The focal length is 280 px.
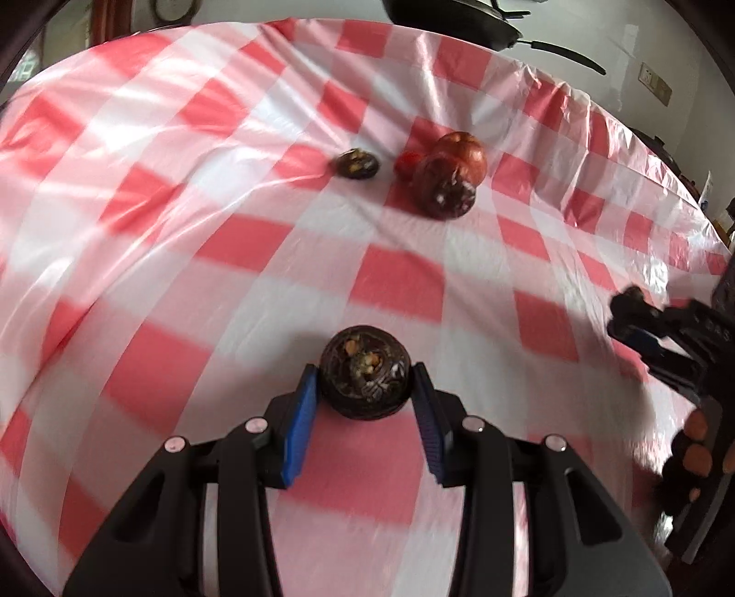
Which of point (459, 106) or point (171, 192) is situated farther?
point (459, 106)

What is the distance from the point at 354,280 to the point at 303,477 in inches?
4.63

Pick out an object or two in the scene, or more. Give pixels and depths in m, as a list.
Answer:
- round dark purple fruit (364, 372): 0.105 m
- red-and-white checked plastic tablecloth (404, 285): 0.181 m

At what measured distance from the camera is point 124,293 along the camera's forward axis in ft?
0.46

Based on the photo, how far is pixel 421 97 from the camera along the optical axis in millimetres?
254

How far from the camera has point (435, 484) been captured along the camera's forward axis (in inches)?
4.19

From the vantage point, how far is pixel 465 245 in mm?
221

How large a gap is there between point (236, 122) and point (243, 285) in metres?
0.17

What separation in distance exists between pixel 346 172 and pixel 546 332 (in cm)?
22.8

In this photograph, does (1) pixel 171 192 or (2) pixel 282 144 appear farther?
(2) pixel 282 144

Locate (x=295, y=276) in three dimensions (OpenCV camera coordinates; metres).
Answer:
(-0.044, -0.016, 0.173)

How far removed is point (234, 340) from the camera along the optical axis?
0.14 m

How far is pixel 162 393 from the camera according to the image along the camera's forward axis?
0.364ft

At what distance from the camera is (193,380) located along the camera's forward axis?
119 mm

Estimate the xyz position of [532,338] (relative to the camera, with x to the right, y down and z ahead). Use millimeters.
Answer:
(115, 24, 169)

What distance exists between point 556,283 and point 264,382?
24.4cm

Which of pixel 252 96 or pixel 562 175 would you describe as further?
pixel 562 175

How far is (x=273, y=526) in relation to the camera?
85mm
